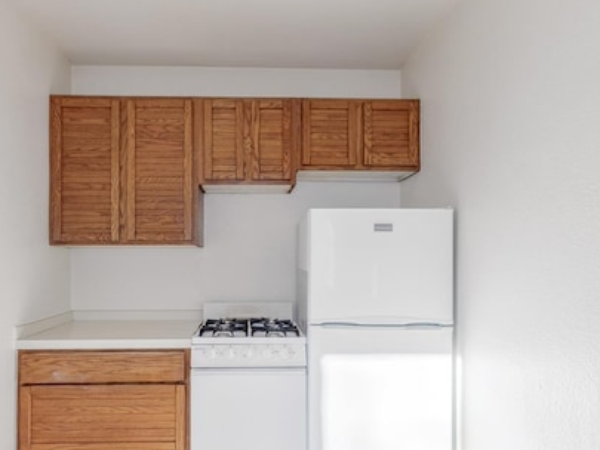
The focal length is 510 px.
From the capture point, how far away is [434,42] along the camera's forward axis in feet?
8.77

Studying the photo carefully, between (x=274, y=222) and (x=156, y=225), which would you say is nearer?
(x=156, y=225)

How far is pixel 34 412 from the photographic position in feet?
7.06

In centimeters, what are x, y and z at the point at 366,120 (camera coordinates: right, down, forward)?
(35, -56, 282)

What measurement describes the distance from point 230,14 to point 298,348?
5.20ft

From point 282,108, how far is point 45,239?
4.67 ft

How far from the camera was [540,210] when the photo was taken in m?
1.70

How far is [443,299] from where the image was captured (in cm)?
230

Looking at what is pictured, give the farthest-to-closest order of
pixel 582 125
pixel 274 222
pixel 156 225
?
pixel 274 222, pixel 156 225, pixel 582 125

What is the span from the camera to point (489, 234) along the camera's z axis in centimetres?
204

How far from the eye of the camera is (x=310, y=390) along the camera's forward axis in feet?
7.47

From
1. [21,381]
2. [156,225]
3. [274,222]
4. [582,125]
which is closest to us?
[582,125]

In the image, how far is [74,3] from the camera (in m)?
2.24

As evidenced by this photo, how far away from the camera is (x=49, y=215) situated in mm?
2580

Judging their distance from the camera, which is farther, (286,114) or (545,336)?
(286,114)

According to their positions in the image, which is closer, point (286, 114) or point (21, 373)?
point (21, 373)

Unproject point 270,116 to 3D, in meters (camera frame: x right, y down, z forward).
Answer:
(-0.16, -0.58, 2.73)

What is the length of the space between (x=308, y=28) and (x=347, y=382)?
1.71 metres

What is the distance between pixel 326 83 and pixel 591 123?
192cm

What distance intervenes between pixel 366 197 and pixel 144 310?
5.05ft

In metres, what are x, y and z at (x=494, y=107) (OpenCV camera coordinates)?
(0.73, -0.45, 2.04)

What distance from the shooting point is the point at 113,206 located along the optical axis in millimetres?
2613

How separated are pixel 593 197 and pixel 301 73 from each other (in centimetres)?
207
